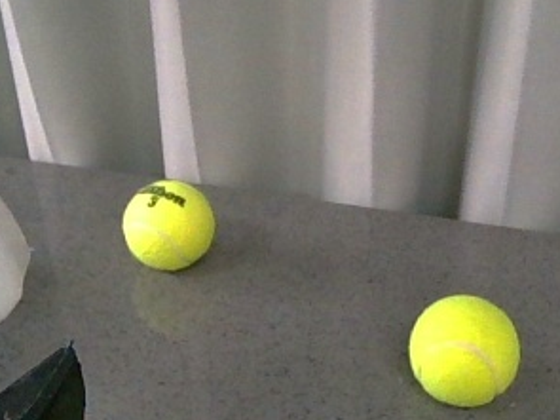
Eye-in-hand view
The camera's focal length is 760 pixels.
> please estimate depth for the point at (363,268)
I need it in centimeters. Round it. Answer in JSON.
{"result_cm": 60}
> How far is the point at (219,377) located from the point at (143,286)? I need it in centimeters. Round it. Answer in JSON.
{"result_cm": 12}
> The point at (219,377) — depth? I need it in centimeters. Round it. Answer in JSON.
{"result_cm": 50}
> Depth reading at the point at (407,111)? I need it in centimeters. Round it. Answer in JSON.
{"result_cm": 63}
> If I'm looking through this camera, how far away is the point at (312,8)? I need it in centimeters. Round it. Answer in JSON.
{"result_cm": 63}
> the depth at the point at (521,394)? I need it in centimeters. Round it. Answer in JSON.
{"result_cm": 48}
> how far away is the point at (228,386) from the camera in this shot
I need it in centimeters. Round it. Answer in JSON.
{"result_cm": 49}
